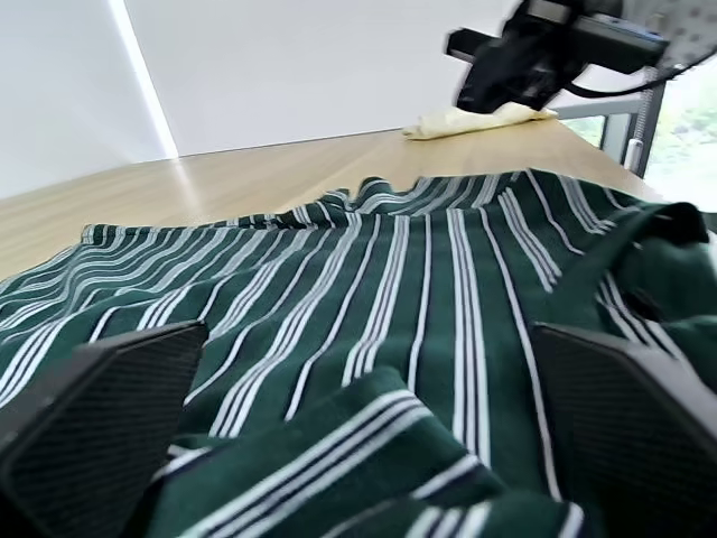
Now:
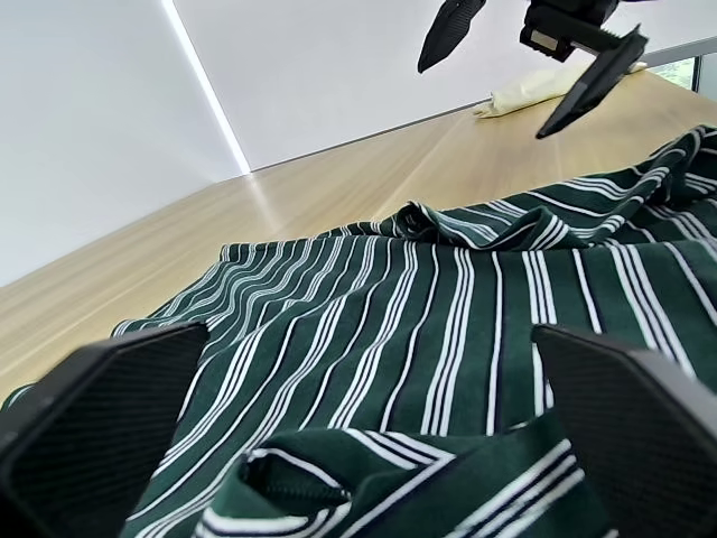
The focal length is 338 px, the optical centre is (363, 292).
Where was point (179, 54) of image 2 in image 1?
[108, 22]
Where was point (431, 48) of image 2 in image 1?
moved
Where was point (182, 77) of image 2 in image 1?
[107, 46]
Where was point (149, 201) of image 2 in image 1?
[46, 172]
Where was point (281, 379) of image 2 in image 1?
hidden
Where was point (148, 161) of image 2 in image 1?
[51, 129]
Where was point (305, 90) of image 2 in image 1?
[244, 83]
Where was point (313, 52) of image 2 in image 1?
[255, 46]
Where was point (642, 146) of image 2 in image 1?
hidden
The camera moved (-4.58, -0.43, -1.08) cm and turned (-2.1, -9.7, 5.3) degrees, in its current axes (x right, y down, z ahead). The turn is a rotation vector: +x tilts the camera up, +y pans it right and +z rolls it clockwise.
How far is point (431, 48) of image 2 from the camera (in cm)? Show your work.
In image 1: it moved, so can't triangulate
Depth by eye: about 28.3 cm
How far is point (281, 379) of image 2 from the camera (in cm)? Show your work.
In image 1: hidden, so can't triangulate
Depth by eye: about 17.1 cm
